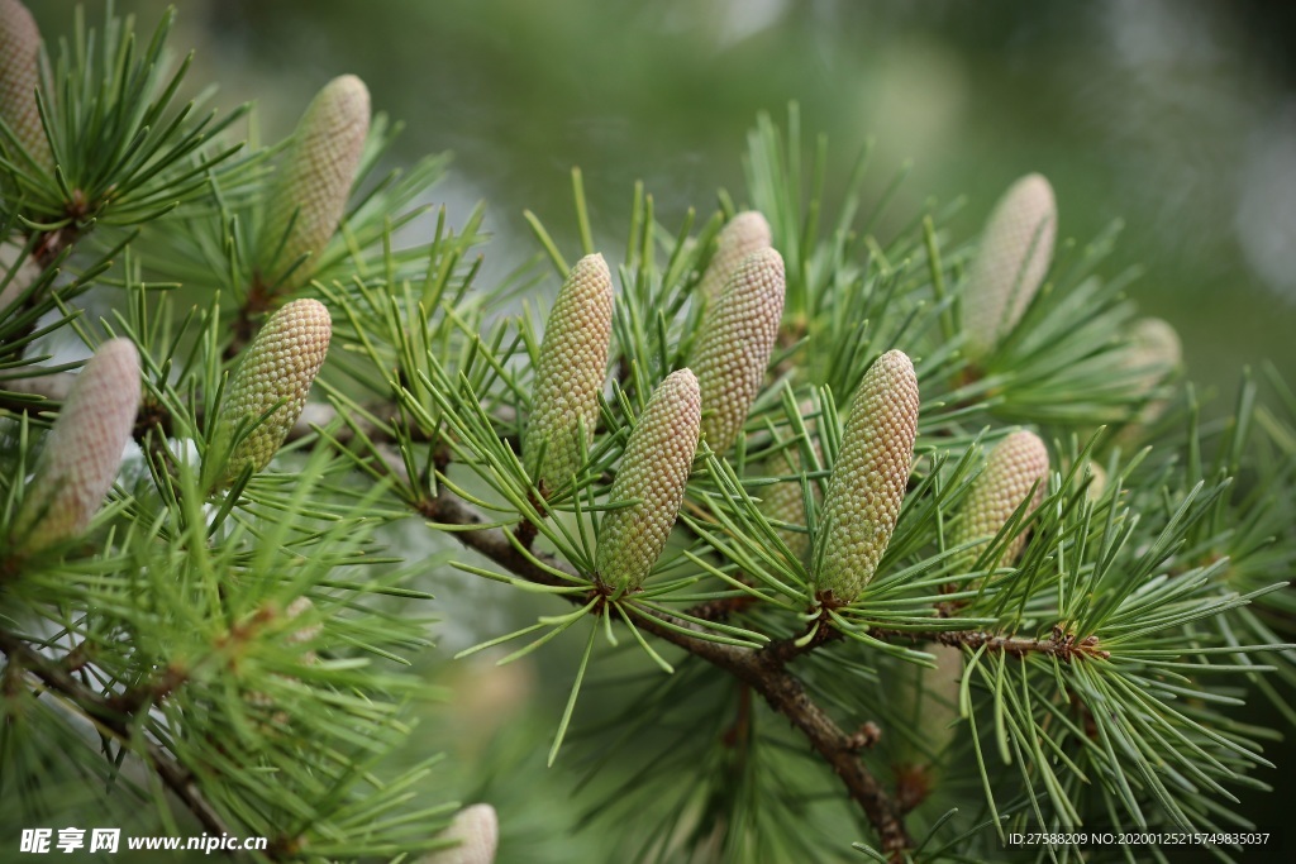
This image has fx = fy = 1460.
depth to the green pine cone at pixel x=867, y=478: 22.5 centimetres
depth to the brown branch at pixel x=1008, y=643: 24.3 centimetres
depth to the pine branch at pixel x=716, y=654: 24.9 centimetres
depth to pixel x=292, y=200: 28.3 centimetres
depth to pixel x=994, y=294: 33.4 centimetres
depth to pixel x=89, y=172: 26.2 centimetres
